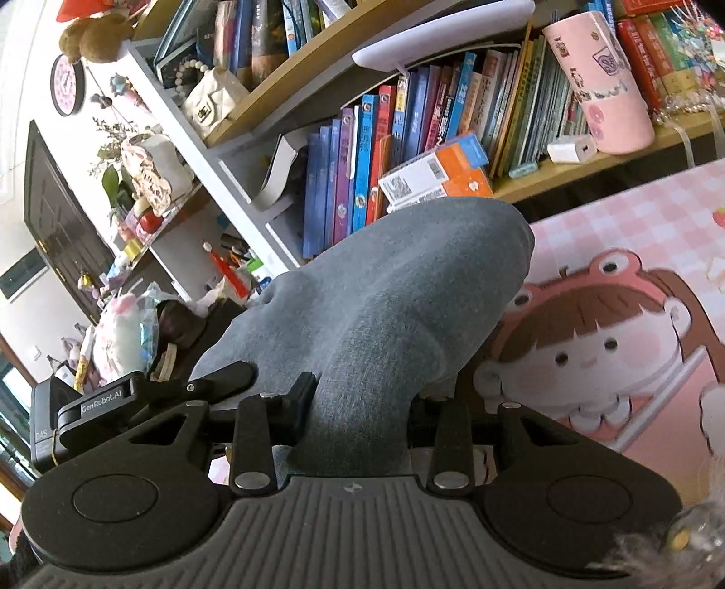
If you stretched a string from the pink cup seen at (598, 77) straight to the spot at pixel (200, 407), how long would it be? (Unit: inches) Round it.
approx. 17 in
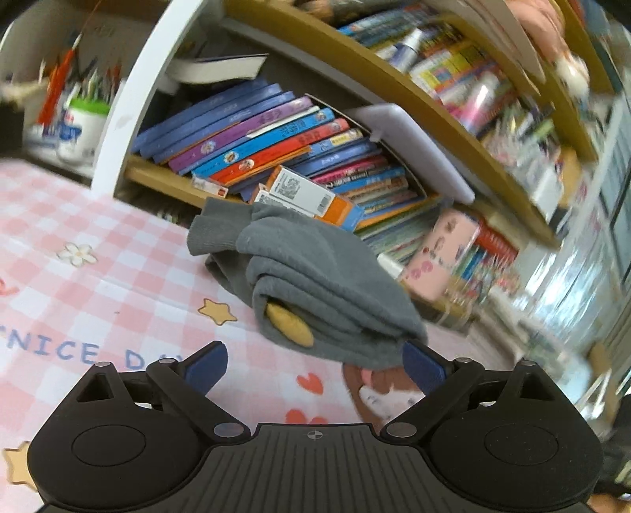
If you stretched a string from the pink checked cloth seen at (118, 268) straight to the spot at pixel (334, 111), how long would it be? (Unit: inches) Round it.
approx. 15 in
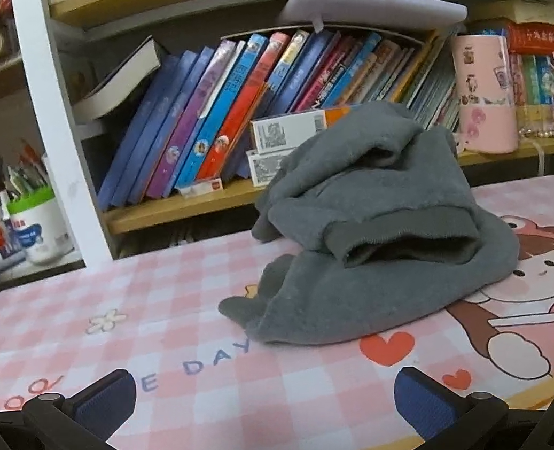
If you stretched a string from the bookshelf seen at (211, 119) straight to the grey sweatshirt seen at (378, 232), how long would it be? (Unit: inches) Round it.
approx. 13 in
